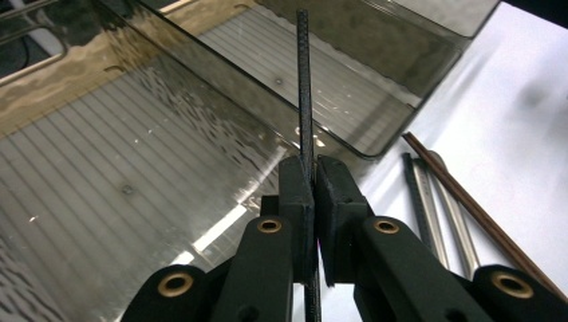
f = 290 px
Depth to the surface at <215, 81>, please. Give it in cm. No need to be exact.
23
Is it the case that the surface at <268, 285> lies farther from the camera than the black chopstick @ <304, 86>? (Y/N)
N.
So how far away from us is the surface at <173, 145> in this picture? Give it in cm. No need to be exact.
25
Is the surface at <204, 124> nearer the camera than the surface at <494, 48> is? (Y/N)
Y.
